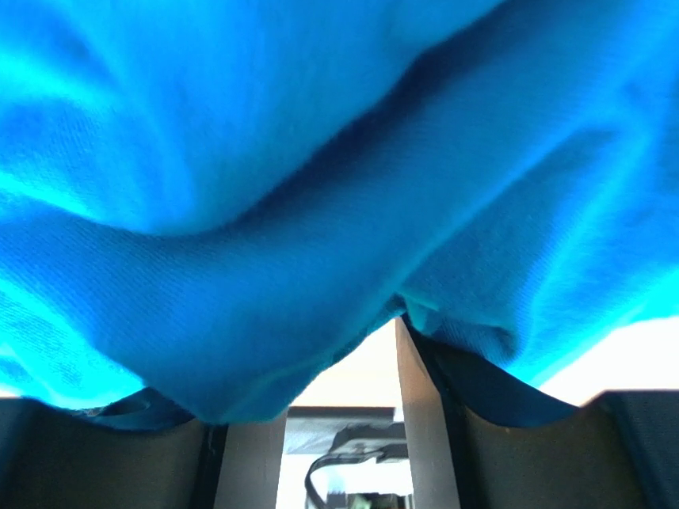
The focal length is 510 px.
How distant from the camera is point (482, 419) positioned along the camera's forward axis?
61 mm

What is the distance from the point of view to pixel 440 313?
0.107 metres

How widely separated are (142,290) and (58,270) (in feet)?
0.048

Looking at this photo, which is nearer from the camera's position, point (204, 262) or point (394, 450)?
point (204, 262)

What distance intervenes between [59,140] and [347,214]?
47mm

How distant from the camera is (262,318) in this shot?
3.59 inches

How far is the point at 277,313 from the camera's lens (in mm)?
92

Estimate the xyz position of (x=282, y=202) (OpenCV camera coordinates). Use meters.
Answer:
(-0.010, -0.009, 0.087)

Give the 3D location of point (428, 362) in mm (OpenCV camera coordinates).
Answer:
(16, 20, 94)

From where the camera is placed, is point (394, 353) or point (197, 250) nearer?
point (197, 250)

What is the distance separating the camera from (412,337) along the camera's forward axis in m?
0.109

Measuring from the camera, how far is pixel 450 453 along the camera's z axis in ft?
0.209

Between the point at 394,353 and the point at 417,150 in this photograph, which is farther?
the point at 394,353

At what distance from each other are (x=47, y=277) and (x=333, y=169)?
0.052 m

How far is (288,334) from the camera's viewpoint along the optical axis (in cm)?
9.3

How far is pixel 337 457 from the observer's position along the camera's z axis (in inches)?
13.47

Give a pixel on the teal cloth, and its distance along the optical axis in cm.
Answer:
[261,203], 8.8 cm
